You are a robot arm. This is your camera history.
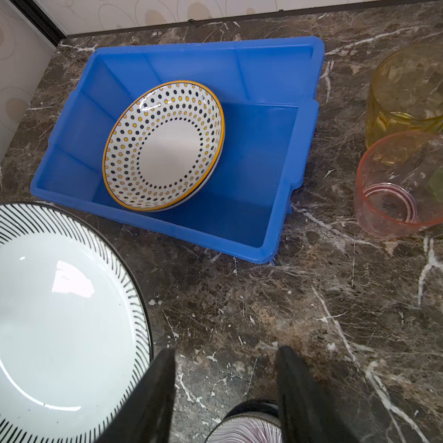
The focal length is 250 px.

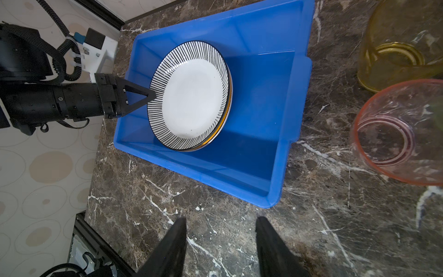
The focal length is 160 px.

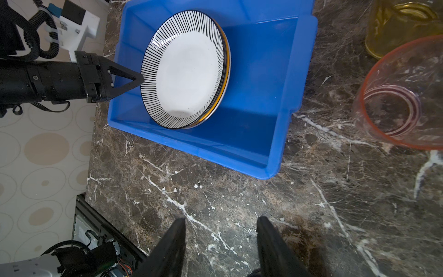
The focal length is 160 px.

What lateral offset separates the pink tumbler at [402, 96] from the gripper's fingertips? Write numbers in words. Right twenty-two centimetres
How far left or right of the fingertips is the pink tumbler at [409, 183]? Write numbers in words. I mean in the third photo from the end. Right twenty-one centimetres
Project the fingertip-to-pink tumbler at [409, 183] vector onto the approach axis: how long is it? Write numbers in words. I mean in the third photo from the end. Twenty-one centimetres
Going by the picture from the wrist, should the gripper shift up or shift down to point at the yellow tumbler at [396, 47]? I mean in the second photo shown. Up
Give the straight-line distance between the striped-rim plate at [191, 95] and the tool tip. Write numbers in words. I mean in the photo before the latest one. Thirty centimetres
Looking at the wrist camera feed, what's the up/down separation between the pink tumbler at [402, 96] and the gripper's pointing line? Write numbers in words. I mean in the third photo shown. Up four centimetres
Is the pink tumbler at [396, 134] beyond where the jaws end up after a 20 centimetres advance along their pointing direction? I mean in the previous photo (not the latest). No
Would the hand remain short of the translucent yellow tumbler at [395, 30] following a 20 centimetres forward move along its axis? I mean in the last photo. No
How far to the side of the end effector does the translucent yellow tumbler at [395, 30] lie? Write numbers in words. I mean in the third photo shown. Right seventeen centimetres
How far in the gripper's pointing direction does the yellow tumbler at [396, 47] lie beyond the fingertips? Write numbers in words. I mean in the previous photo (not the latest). Seventeen centimetres
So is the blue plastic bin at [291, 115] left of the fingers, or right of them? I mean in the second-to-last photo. Right
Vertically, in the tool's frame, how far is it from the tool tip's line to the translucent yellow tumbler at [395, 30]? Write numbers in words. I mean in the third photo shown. Up eleven centimetres
